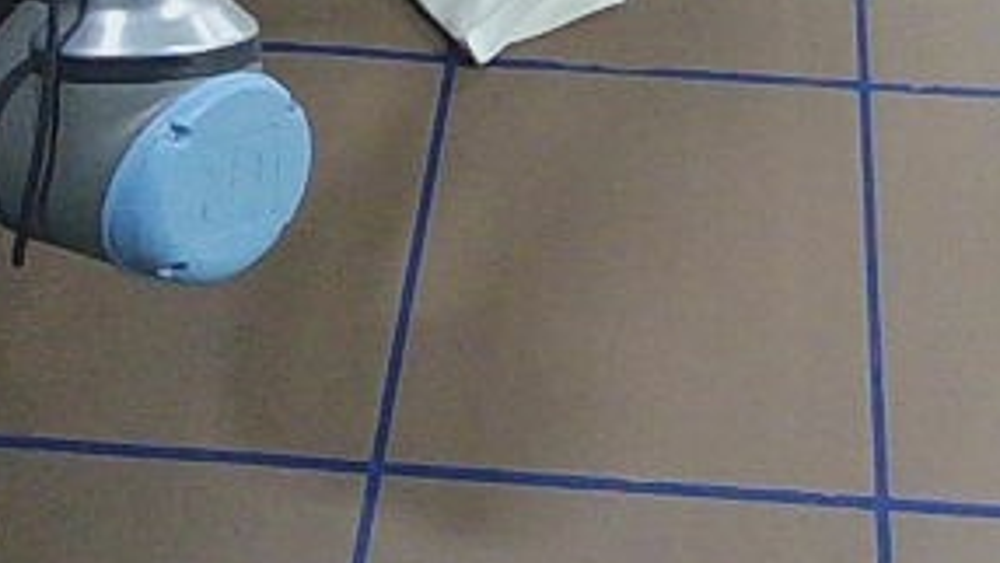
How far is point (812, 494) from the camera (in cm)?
100.8
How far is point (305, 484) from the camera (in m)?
1.01
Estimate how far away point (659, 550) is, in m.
0.98
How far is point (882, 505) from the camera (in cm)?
100.3
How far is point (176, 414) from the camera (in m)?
1.04
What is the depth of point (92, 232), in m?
0.67
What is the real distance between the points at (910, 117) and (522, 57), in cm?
37.4
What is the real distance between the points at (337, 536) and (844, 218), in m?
0.50
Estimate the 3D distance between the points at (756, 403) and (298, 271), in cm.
40.7
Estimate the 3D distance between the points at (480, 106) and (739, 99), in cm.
24.5
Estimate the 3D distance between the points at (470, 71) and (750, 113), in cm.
27.0
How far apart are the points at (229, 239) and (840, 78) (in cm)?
70.1
